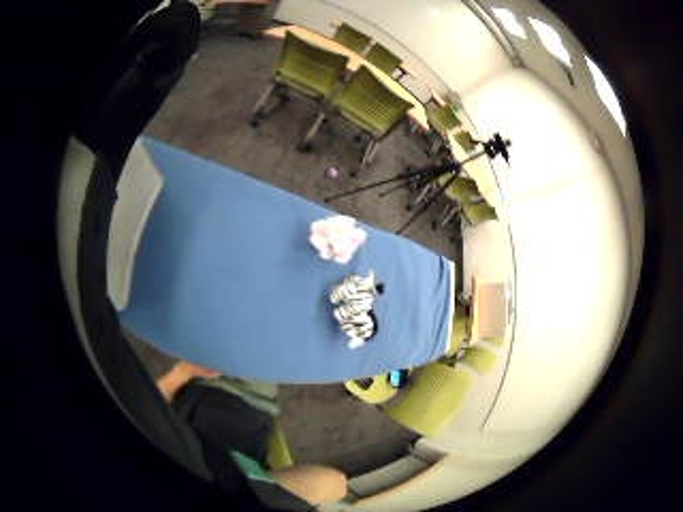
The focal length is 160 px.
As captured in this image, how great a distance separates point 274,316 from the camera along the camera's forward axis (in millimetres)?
312

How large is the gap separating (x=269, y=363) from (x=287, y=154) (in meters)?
1.491

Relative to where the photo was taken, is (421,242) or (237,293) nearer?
(237,293)

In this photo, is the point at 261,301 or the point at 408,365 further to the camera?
the point at 408,365

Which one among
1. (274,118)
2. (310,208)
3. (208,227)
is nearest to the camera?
(208,227)

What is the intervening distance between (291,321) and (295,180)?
1201mm

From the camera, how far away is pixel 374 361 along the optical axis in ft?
1.301

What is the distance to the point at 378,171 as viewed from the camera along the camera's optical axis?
1645mm

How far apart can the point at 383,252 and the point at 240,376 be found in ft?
1.640

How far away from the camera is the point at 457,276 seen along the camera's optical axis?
194.8 centimetres

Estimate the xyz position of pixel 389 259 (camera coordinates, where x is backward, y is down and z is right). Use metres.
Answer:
(-0.495, 0.040, 0.134)

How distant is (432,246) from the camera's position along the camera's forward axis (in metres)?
1.813

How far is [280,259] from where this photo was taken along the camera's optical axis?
13.59 inches

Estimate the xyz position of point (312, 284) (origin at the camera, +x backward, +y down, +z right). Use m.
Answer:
(-0.367, 0.090, -0.080)

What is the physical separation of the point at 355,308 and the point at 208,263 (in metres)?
0.329

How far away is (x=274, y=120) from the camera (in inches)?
50.06

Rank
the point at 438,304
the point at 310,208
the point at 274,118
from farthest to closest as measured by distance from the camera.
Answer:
1. the point at 274,118
2. the point at 438,304
3. the point at 310,208

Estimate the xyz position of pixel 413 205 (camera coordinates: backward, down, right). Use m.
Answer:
(-1.657, -0.446, 0.724)

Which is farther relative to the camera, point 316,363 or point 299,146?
point 299,146

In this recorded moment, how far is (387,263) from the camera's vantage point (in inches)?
19.20

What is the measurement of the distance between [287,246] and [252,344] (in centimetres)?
23.3

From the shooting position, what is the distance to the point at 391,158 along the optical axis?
70.24 inches

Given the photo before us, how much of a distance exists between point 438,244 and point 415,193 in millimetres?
716
